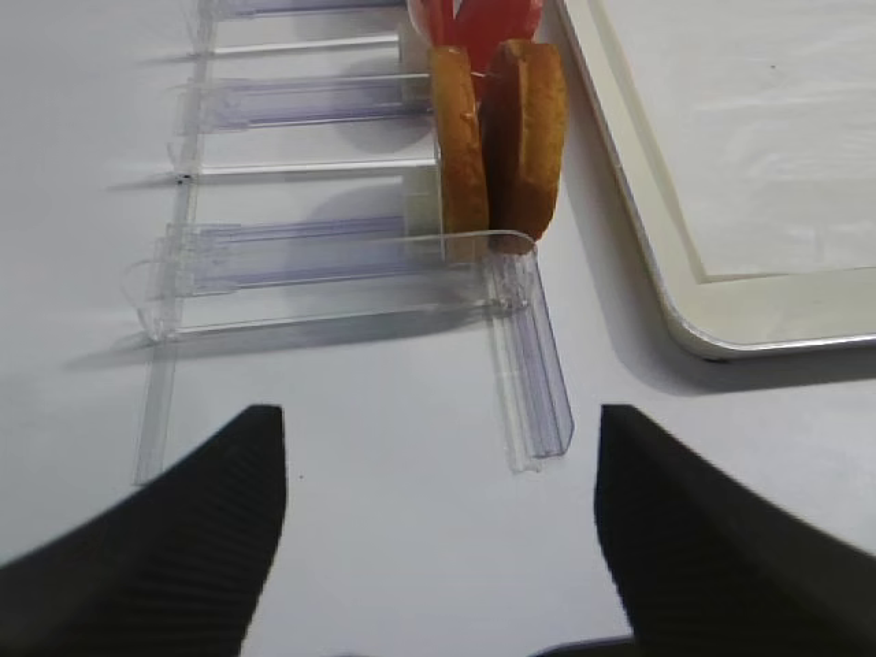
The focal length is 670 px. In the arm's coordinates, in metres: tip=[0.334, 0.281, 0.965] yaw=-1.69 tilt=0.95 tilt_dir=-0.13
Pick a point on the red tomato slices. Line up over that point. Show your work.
Red tomato slices: pixel (472, 21)
Spot straight below the gripper: (432, 603)
Offset right in the picture ≈ 0.024 m
Offset up in the picture ≈ 0.291 m
Picture right, in the arm's axes = (cos(yaw), sin(yaw)) = (cos(-1.69), sin(-1.69)) = (-0.119, -0.993)
Picture up, in the arm's axes = (-sin(yaw), cos(yaw)) = (0.993, -0.119)
Move = offset right × picture right + offset up × picture up = 0.024 × (-0.119, -0.993) + 0.291 × (0.993, -0.119) = (0.286, -0.058) m
Goal = tip + move = (0.334, 0.281) + (0.286, -0.058) = (0.620, 0.223) m
Length of the move = √(0.286² + (-0.058)²) = 0.292 m
Already lined up (within 0.02 m)? 0.292 ≥ 0.02, so no
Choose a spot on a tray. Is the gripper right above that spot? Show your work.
Tray: pixel (643, 205)
Spot straight below the gripper: (432, 603)
Offset right in the picture ≈ 0.115 m
Offset up in the picture ≈ 0.196 m
Picture right, in the arm's axes = (cos(yaw), sin(yaw)) = (cos(-1.69), sin(-1.69)) = (-0.119, -0.993)
Picture up, in the arm's axes = (-sin(yaw), cos(yaw)) = (0.993, -0.119)
Move = offset right × picture right + offset up × picture up = 0.115 × (-0.119, -0.993) + 0.196 × (0.993, -0.119) = (0.181, -0.138) m
Goal = tip + move = (0.334, 0.281) + (0.181, -0.138) = (0.515, 0.143) m
Length of the move = √(0.181² + (-0.138)²) = 0.228 m
Lined up (within 0.02 m)? 0.228 ≥ 0.02, so no
